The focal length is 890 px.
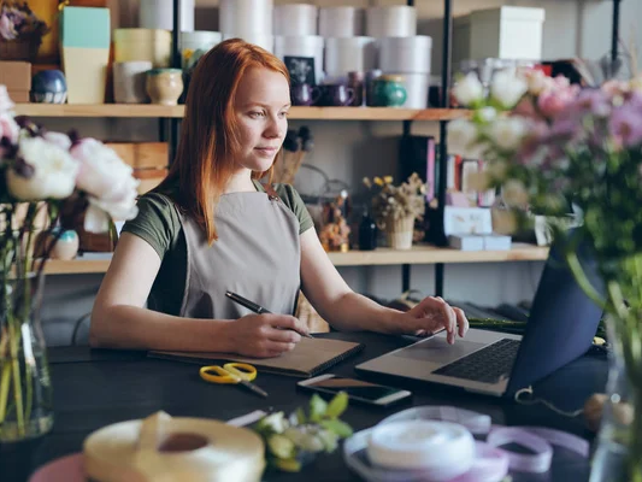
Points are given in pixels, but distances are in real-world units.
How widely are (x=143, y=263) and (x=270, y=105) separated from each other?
422 mm

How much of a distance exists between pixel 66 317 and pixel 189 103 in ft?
4.91

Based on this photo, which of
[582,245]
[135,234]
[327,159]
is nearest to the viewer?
[582,245]

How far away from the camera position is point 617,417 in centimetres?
83

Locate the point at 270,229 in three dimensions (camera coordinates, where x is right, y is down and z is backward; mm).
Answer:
(-108, -24, -1910)

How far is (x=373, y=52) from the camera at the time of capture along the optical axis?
3036 millimetres

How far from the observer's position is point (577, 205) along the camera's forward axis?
2.74 ft

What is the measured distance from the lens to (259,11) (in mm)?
2822

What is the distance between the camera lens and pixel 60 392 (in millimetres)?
1243

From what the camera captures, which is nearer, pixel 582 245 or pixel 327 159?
pixel 582 245

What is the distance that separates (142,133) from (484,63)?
1.19 metres

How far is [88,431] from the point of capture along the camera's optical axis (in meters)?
1.07

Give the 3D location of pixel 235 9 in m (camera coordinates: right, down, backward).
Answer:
(-0.27, -0.73, -2.81)

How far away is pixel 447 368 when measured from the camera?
1.36 meters

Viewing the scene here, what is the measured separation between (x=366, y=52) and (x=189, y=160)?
1344 mm

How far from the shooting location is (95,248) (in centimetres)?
279

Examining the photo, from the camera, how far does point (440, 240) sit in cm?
314

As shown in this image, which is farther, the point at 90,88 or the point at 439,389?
the point at 90,88

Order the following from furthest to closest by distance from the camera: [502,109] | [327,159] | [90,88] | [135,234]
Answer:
1. [327,159]
2. [90,88]
3. [135,234]
4. [502,109]

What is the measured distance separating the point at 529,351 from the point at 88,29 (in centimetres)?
194

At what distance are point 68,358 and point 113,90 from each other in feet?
5.00

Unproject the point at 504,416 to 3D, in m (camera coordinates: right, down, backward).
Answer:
(0.24, 0.23, -1.18)
